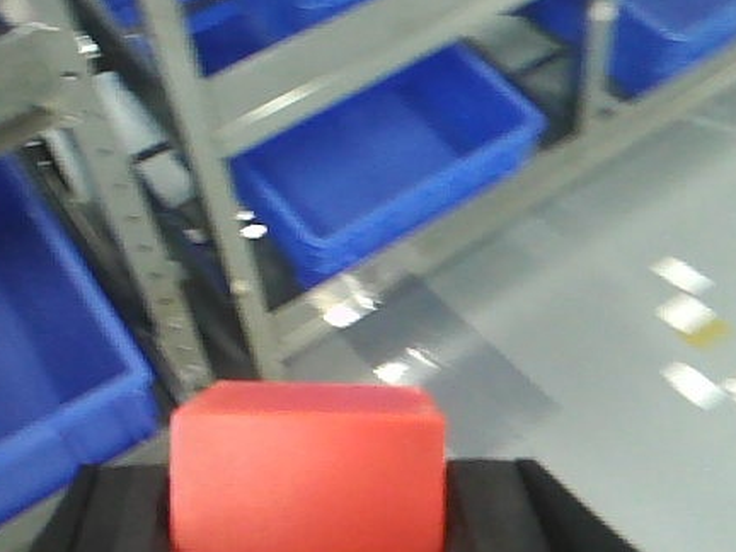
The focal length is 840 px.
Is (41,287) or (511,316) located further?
(511,316)

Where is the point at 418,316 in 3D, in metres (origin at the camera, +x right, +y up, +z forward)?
(0.077, -0.061, 1.309)

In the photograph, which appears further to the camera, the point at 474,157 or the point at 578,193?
the point at 578,193

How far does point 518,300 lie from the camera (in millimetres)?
1309

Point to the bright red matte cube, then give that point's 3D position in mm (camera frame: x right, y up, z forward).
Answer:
(305, 542), at (-8, -33, 103)

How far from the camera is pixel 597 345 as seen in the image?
1.25 meters

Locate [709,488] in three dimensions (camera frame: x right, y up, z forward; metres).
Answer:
(0.417, -0.261, 1.081)

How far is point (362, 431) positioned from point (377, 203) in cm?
123.2

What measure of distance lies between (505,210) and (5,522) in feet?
2.76

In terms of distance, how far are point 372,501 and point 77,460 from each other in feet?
3.12

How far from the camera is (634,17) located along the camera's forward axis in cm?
138.2

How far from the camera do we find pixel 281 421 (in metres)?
0.10

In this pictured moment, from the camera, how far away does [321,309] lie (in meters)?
1.25

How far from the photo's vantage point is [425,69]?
4.844 feet

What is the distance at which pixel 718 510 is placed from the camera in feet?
3.48

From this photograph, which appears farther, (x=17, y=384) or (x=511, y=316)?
(x=511, y=316)

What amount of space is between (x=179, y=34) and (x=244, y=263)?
345 mm

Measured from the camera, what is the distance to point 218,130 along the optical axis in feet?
3.26
